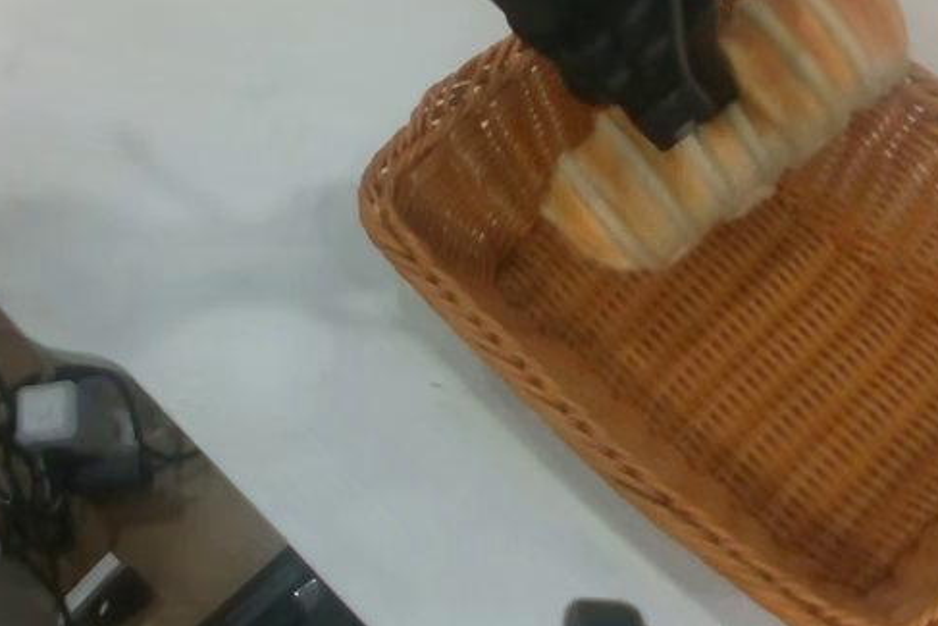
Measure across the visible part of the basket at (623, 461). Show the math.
True span ≈ 20.6 cm
Opposite edges: (606, 478), (936, 77)
Span in pixels = √((936 - 606)² + (478 - 77)²) = 519 px
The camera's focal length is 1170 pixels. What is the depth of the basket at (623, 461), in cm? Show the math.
Distance = focal length × true span / span in pixels = 1170 × 20.6 / 519 = 46.4 cm
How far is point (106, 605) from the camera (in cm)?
143.7
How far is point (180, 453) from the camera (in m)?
1.498
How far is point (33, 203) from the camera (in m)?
0.632
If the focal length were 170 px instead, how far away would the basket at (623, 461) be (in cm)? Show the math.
Distance = focal length × true span / span in pixels = 170 × 20.6 / 519 = 6.7 cm
